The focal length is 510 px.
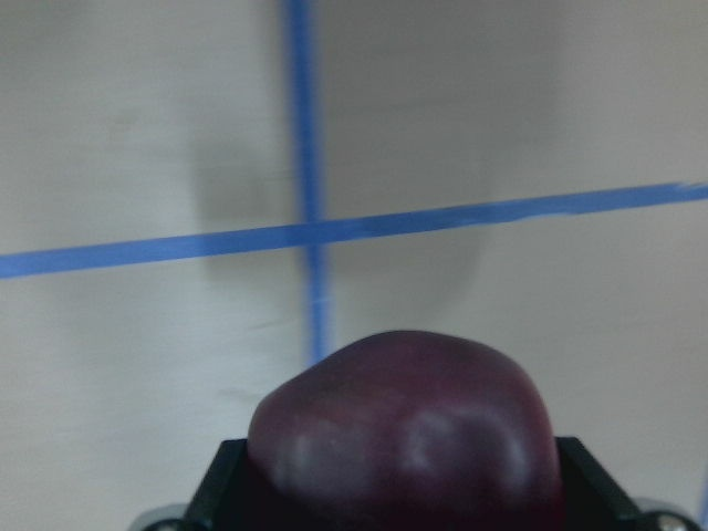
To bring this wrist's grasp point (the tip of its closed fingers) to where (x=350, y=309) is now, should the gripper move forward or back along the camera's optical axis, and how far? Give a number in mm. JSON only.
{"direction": "forward", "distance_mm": 78}

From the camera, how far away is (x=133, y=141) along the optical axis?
0.198 meters

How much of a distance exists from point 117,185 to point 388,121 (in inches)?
4.39

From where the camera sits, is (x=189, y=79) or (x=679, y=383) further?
(x=679, y=383)

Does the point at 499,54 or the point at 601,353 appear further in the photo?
the point at 601,353

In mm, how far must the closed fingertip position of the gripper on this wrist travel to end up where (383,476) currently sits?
37

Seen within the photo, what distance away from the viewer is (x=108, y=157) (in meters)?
0.199

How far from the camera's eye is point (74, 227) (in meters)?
0.206

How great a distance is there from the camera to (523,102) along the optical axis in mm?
217

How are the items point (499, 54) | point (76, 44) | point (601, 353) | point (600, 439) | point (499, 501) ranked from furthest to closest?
point (600, 439) → point (601, 353) → point (499, 54) → point (76, 44) → point (499, 501)

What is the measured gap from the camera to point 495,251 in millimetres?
239

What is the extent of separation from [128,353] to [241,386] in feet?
0.172

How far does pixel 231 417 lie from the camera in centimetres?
24.8

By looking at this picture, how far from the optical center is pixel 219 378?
0.787 ft

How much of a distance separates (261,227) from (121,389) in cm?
10.0

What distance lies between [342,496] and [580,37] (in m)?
0.198

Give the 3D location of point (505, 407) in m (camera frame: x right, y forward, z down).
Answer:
(0.038, 0.132, 0.036)

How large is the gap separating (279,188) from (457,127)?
0.079m

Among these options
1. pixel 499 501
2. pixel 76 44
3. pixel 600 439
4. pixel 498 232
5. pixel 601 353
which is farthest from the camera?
pixel 600 439

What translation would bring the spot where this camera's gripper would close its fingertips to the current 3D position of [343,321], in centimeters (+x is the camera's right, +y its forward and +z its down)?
(-1.9, 7.9, -3.2)

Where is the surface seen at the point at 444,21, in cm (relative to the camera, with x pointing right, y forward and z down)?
(3.4, 20.1, -9.7)

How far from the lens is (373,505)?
0.126m

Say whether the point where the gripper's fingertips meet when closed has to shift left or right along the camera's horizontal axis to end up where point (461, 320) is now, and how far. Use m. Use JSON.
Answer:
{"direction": "right", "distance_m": 0.039}

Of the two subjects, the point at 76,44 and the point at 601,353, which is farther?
the point at 601,353

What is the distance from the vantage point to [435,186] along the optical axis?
224 mm

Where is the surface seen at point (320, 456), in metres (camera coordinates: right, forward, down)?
(-0.009, 0.130, 0.048)
